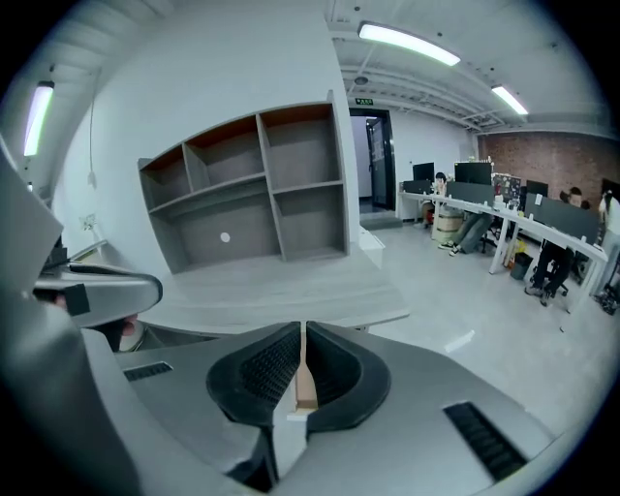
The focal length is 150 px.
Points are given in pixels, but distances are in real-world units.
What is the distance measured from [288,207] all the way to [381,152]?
349.8 centimetres

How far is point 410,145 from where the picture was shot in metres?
2.49

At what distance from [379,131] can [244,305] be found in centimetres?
406.8

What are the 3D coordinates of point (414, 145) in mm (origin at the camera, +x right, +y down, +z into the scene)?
(2367, -2313, 2483)

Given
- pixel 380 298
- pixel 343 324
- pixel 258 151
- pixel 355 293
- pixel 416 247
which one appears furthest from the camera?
pixel 416 247

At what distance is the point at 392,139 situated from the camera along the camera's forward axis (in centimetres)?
248.1

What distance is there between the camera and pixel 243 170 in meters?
0.56

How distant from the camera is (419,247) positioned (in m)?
1.96

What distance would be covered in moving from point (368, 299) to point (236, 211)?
0.64m

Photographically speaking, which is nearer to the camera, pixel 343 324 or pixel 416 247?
pixel 343 324

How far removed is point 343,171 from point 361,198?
11.741 feet

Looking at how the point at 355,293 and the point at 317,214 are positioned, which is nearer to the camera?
the point at 355,293

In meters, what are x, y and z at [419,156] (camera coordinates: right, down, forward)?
(2.537, -2.106, 2.556)

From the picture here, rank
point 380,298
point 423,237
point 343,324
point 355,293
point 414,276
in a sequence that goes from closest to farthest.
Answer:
point 343,324 < point 380,298 < point 355,293 < point 414,276 < point 423,237

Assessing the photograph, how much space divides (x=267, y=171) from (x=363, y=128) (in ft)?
13.02

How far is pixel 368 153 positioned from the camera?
3179mm

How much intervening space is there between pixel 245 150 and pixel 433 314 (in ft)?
5.37

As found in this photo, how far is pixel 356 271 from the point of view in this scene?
46.3 cm

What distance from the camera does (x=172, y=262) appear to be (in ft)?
2.05

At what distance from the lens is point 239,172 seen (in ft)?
1.84

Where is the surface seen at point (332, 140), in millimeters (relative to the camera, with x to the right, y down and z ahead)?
(90, -405, 477)

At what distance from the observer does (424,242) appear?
2095mm
